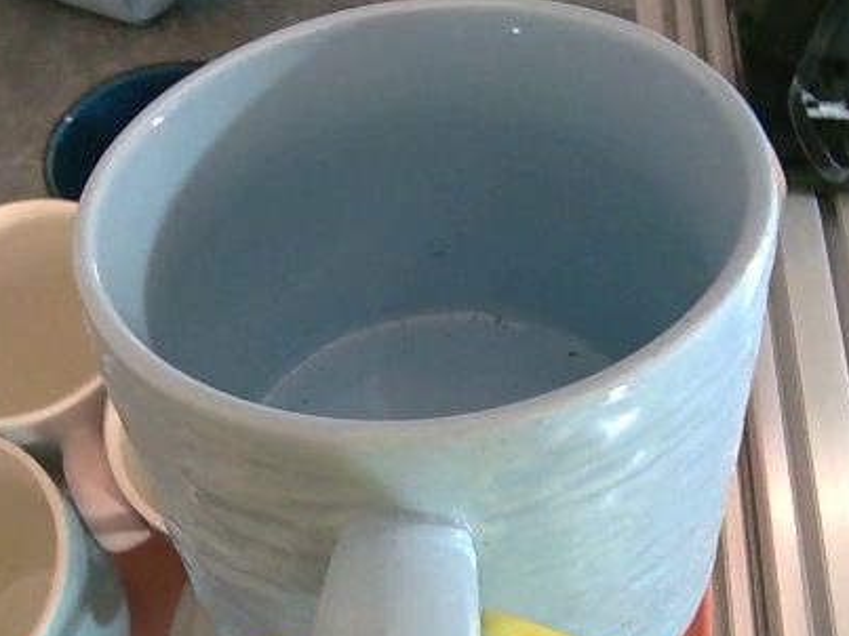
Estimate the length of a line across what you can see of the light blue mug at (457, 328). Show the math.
True size ≈ 7.8 cm
Edges: (91, 321), (759, 335)
Size in pixels = sqrt((759 - 91)^2 + (335 - 321)^2) = 668 px
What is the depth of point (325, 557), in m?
0.092
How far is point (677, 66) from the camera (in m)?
0.117
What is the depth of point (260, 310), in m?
0.156
